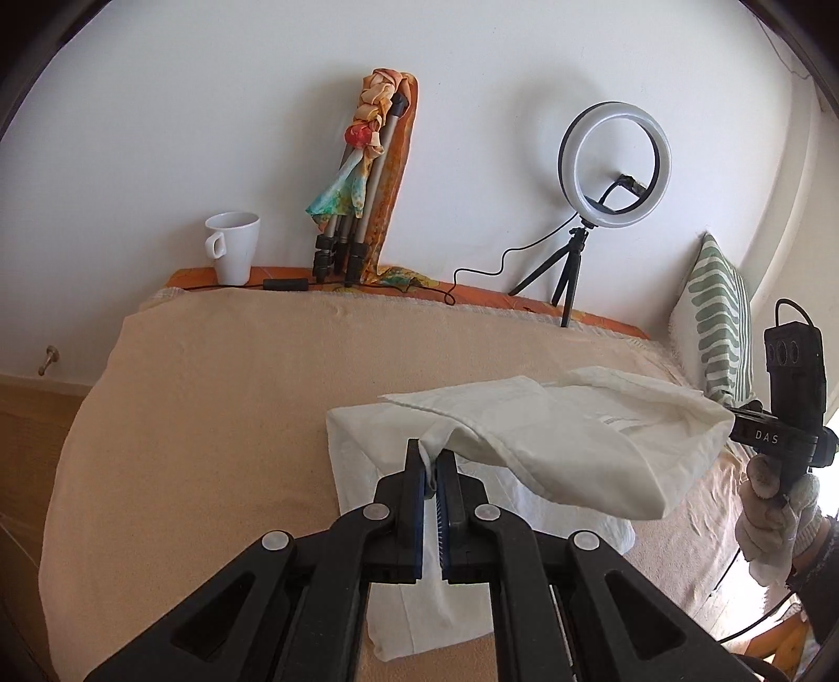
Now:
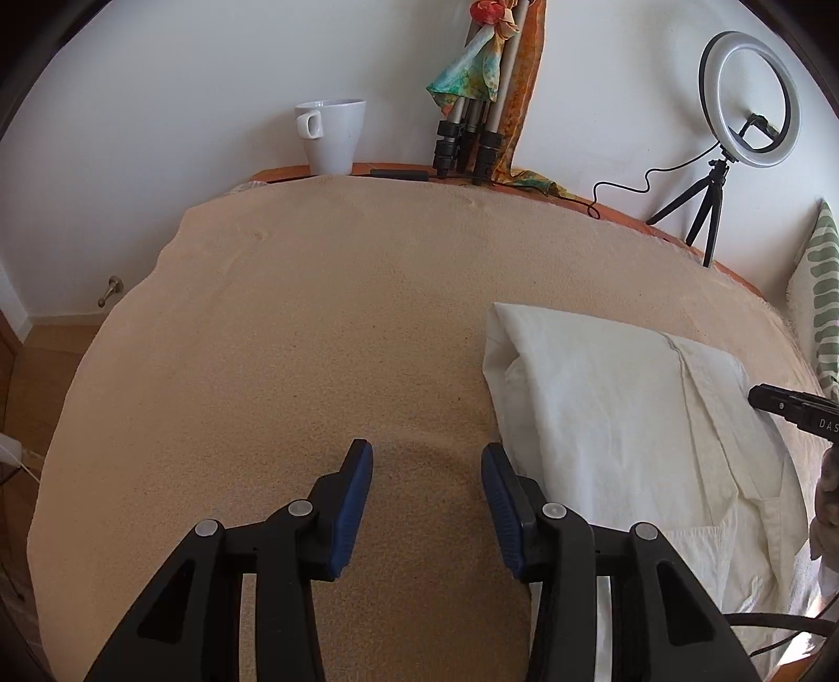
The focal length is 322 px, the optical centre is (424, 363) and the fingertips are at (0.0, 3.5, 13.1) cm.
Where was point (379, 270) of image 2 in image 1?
[264, 383]
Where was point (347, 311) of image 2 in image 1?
[245, 415]
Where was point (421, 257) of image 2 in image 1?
[293, 370]
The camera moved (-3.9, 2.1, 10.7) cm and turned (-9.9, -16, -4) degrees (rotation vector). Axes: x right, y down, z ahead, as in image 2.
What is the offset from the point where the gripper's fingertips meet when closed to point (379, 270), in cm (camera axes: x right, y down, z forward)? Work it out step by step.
Same point in image 1: (264, 383)
Lens distortion: too large to triangulate
Depth ≈ 20.8 cm
Right of the camera ≈ -3.0 cm
Down from the camera ≈ -6.2 cm
From the fingertips = (right, down, depth) − fingertips = (-3.0, -6.2, 20.8) − (0.0, 3.5, 13.1) = (-3.0, -9.7, 7.7) cm
Would the fingertips close on that exact spot? no
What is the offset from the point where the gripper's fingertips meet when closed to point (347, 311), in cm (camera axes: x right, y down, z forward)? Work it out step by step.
Same point in image 1: (245, 415)
Lens distortion: too large to triangulate
Depth ≈ 18.1 cm
Right of the camera = (x − centre x) × depth ÷ focal length = (347 − 424) × 18.1 ÷ 322 = -4.3 cm
Down from the camera = (y − centre y) × depth ÷ focal length = (311 − 363) × 18.1 ÷ 322 = -2.9 cm
From the fingertips = (right, down, depth) − fingertips = (-4.3, -2.9, 18.1) − (0.0, 3.5, 13.1) = (-4.3, -6.4, 5.0) cm
Would the fingertips close on that exact spot? no
